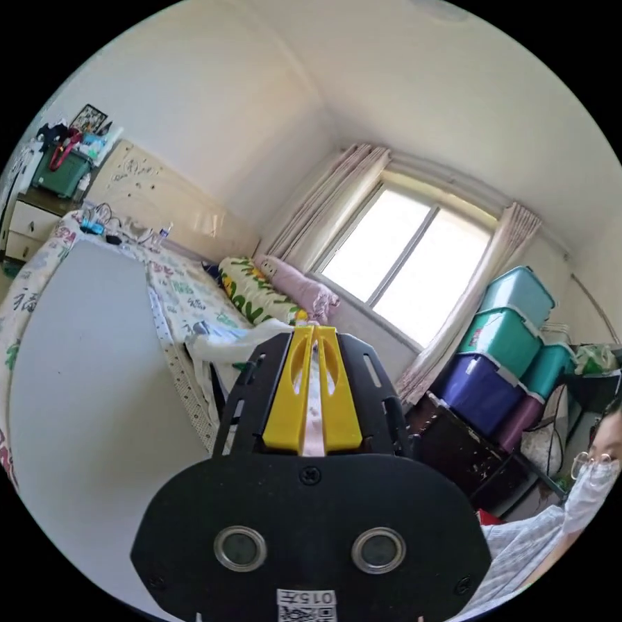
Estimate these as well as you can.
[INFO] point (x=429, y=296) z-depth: 1.53 m.
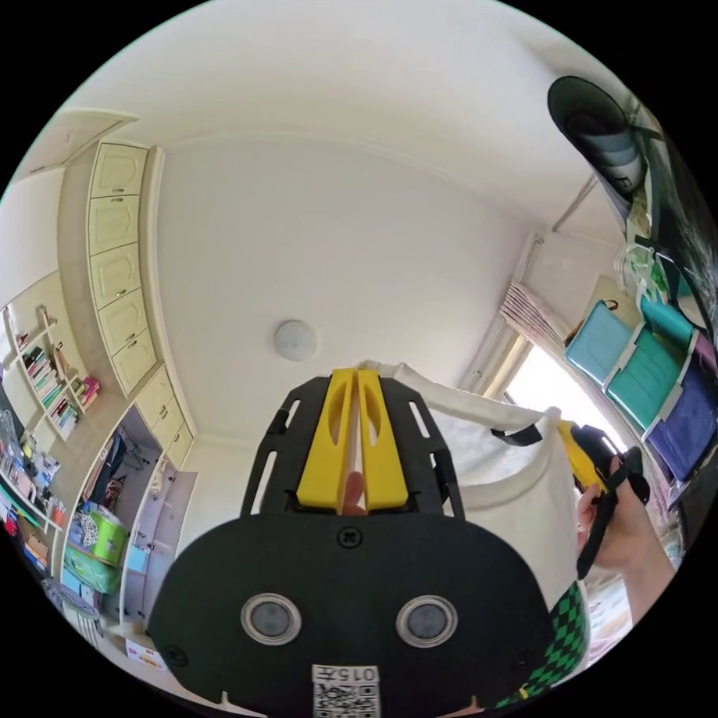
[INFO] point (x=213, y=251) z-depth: 1.17 m.
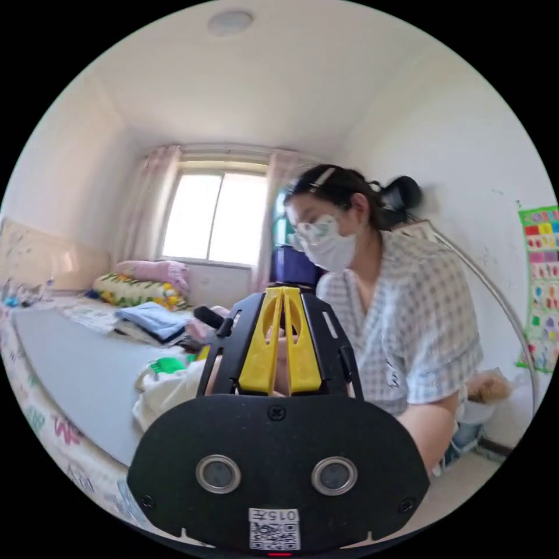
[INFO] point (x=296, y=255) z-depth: 1.41 m.
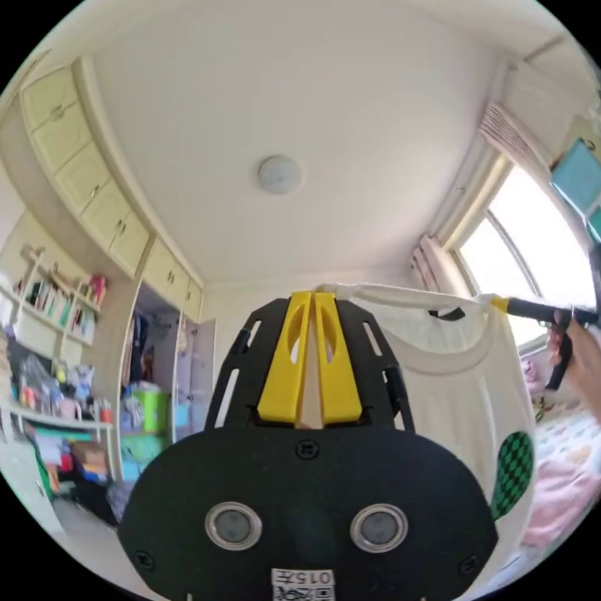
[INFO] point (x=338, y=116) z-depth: 1.01 m.
